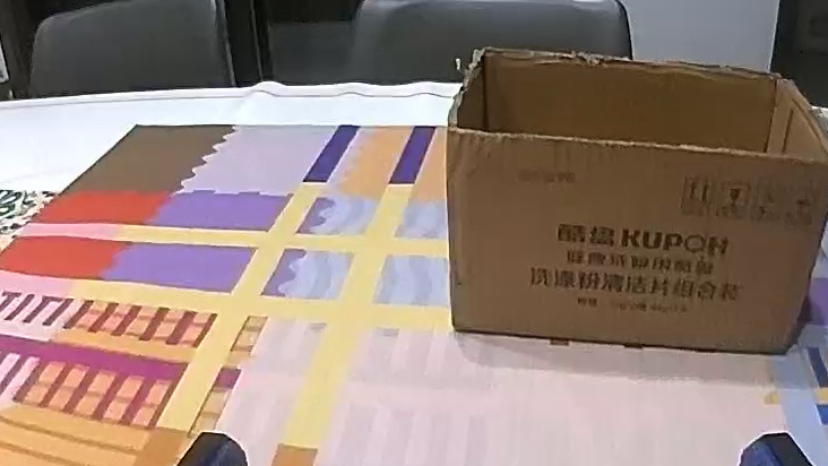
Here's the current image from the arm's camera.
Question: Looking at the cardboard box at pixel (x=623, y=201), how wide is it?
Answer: 227 millimeters

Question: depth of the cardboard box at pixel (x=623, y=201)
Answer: 394 millimeters

